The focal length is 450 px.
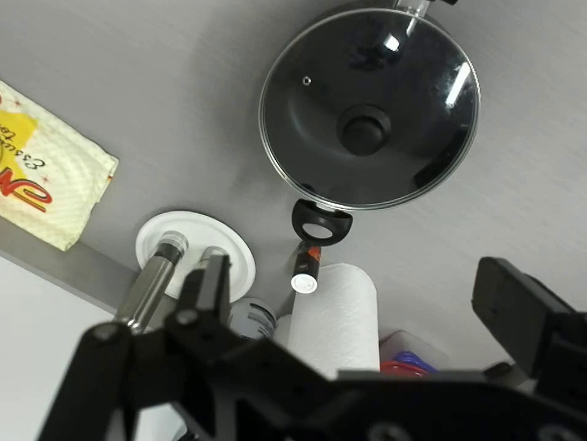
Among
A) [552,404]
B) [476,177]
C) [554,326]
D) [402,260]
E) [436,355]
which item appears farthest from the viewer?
[436,355]

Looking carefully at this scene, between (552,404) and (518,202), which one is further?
(518,202)

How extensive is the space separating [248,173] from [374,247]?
9.82 inches

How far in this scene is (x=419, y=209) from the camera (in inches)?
28.40

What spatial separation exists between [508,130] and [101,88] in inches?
23.73

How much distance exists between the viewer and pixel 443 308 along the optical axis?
830 millimetres

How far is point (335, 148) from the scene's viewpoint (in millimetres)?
573

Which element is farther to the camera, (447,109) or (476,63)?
(476,63)

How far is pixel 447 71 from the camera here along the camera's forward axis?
49.2 centimetres

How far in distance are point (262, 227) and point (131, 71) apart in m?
0.330

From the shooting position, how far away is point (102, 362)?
0.311 feet

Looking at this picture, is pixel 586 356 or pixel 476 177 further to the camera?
pixel 476 177

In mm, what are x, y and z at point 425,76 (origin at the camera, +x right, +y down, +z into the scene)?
(143, -156, 499)

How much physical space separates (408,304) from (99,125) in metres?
0.628

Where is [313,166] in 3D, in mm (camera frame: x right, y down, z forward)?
(26, -71, 596)

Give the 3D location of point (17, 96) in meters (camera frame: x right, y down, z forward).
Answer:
(-0.459, -0.206, 0.721)

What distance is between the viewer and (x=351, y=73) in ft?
1.673

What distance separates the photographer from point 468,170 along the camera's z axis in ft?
2.200

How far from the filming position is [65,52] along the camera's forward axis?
665 millimetres

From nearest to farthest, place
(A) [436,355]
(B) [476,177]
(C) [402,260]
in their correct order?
1. (B) [476,177]
2. (C) [402,260]
3. (A) [436,355]

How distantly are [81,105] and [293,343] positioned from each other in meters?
0.520

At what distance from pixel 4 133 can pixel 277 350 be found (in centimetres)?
86.1

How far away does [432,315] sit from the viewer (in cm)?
84.6
